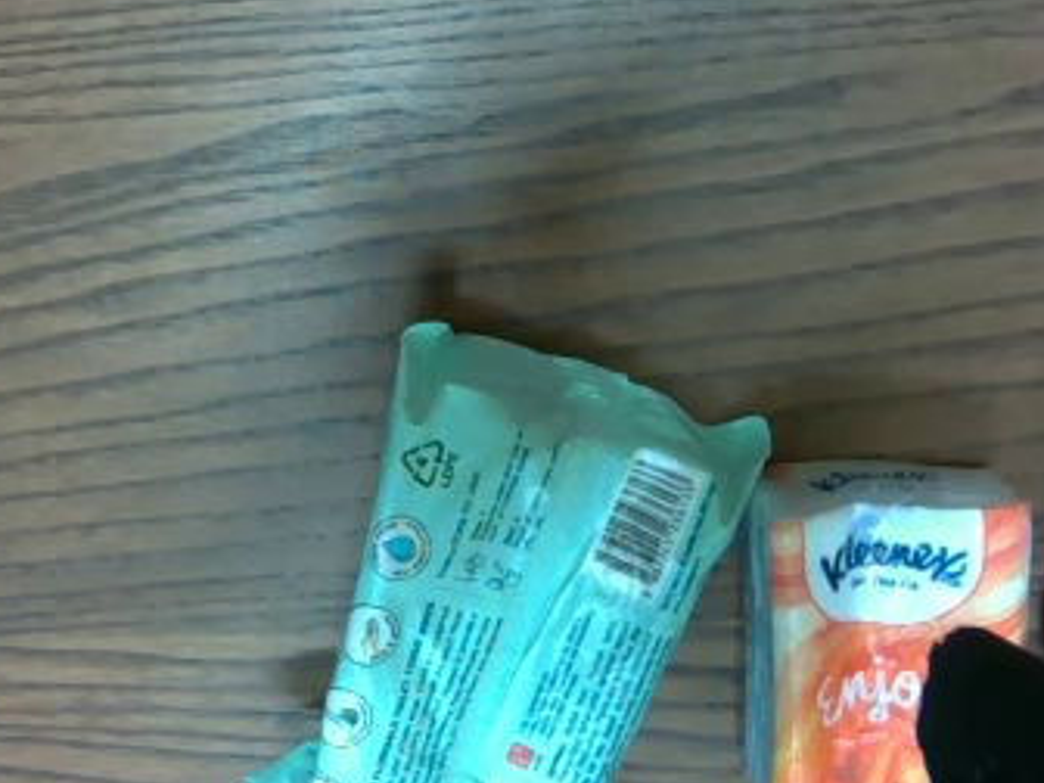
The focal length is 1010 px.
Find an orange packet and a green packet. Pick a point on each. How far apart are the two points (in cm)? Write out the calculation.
Orange packet: pixel (893, 545), depth: about 19.5 cm
Green packet: pixel (560, 492), depth: about 20.4 cm
Offset in the image plane: about 6.5 cm
Depth offset = 20.4 - 19.5 = 0.9 cm
Total distance = sqrt(offset in the image plane^2 + depth offset^2) = sqrt(6.5^2 + 0.9^2) = 6.6 cm
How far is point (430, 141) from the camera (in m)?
0.21
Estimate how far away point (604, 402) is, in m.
0.21
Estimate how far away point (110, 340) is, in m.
0.23
